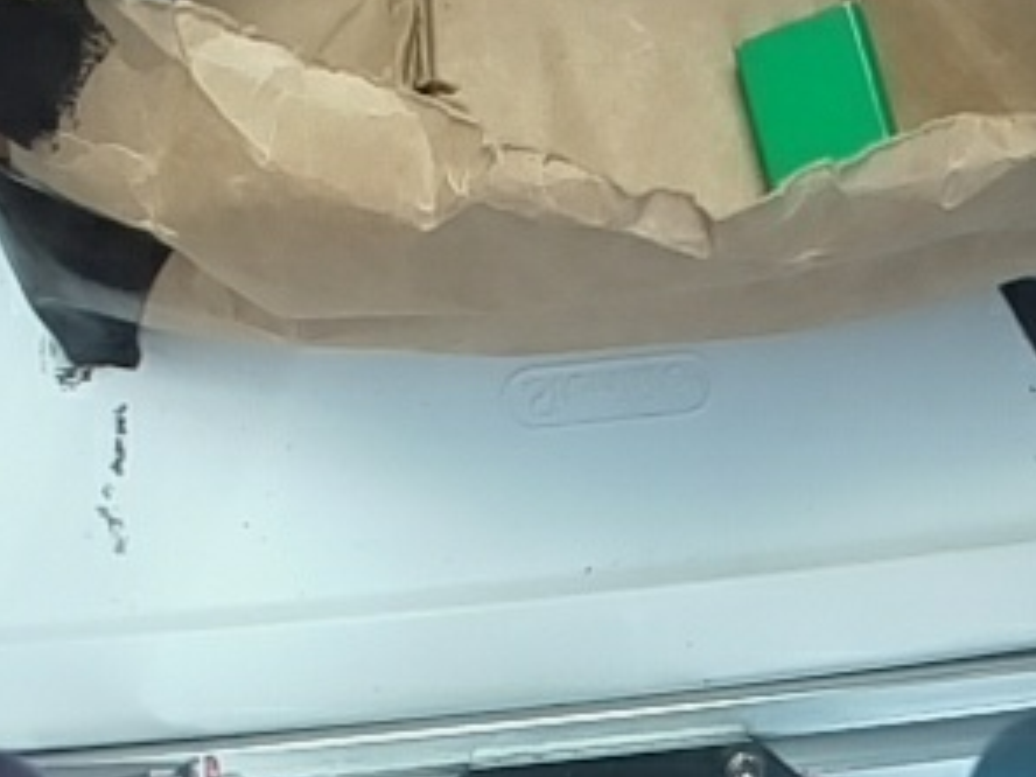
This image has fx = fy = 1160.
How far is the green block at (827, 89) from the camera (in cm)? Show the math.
Actual span ≈ 3.0 cm
Endpoints: (747, 116), (876, 73)
Apparent span = √((876 - 747)² + (116 - 73)²) = 136 px
Distance = focal length × actual span / apparent span = 1160 × 3.0 / 136 = 25.6 cm
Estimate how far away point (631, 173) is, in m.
0.280
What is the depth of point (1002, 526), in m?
0.271
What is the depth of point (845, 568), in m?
0.271
